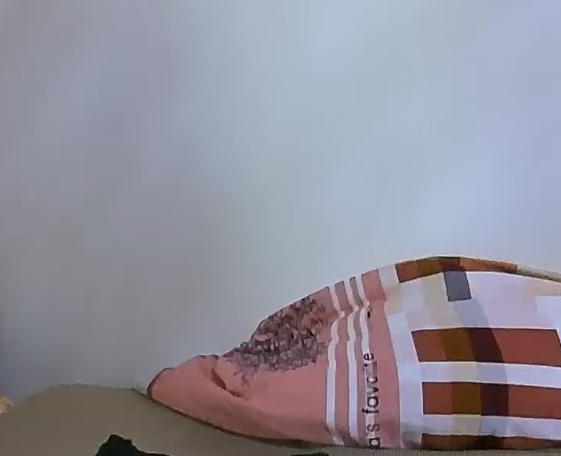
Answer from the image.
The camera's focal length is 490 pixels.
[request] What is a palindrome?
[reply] A palindrome is a word or phrase that reads the same forwards and backwards, such as "level".
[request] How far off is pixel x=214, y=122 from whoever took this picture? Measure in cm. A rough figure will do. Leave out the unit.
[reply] 80
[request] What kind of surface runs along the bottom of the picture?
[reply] A plain beige-grey surface
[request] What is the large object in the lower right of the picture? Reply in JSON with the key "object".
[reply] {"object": "pillow"}
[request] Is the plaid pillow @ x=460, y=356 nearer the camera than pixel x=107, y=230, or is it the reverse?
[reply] plaid pillow @ x=460, y=356
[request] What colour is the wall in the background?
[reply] Pale bluish grey
